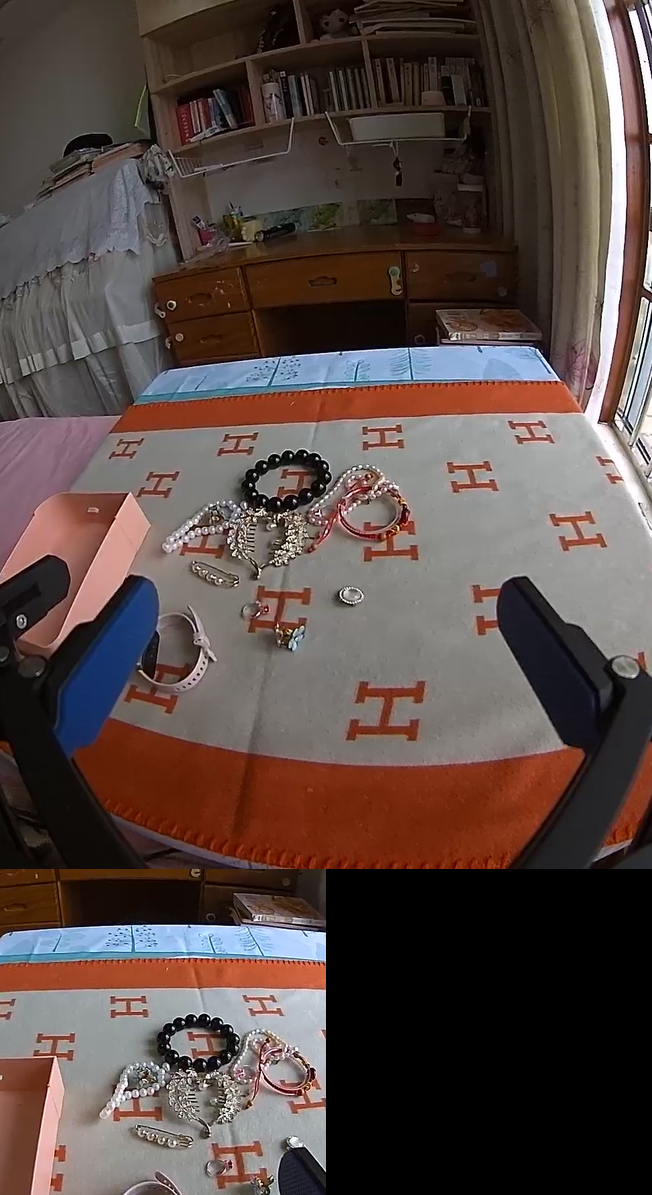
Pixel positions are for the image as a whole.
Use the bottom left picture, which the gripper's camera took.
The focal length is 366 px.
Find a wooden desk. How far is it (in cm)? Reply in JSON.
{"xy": [130, 878], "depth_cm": 113.1}
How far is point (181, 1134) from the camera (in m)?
0.316
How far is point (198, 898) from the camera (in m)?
1.173
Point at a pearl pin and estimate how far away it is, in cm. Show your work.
Pixel: (163, 1137)
Edge pixels: (132, 1130), (192, 1145)
Size in the image = √((192 − 132)² + (1145 − 1130)²) = 62 px
Real size ≈ 5.4 cm
Depth = focal length × real size ÷ size in the image = 366 × 5.4 ÷ 62 = 31.9 cm
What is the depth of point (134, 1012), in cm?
44.3
